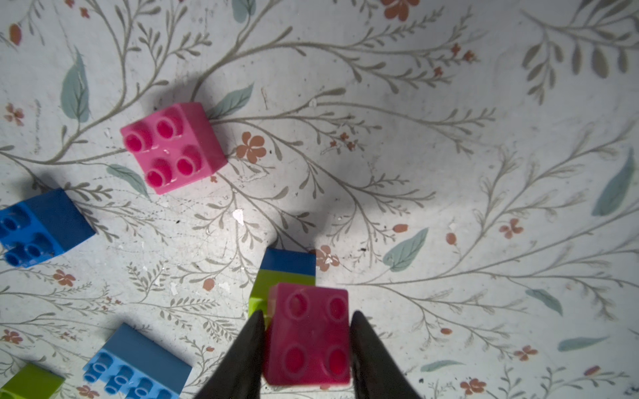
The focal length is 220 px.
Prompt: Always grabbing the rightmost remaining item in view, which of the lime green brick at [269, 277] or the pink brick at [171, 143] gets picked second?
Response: the pink brick

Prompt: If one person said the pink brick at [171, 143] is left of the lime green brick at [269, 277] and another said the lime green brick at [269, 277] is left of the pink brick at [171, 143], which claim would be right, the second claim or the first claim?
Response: the first claim

